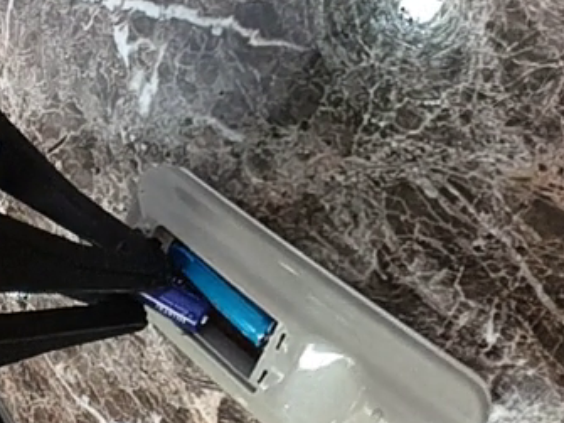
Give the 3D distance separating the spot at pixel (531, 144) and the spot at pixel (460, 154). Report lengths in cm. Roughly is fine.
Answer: around 2 centimeters
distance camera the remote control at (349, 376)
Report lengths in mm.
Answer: around 146 millimeters
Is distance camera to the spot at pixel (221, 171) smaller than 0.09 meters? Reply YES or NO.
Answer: NO
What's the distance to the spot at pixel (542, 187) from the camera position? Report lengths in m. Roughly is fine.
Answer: around 0.13 meters
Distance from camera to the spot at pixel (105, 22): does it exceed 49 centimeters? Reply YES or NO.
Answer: NO
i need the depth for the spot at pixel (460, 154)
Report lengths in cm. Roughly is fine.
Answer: around 15 centimeters
